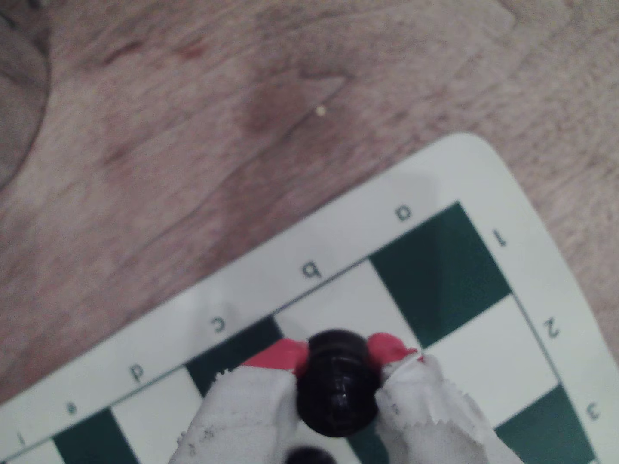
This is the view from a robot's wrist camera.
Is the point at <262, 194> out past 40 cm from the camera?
Nope.
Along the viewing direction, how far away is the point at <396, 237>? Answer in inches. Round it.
7 in.
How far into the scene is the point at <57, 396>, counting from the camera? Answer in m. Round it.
0.19 m.
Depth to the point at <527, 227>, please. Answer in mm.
173 mm.
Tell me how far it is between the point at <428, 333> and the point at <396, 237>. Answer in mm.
34 mm.
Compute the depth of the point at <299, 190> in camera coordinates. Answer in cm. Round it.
19 cm.
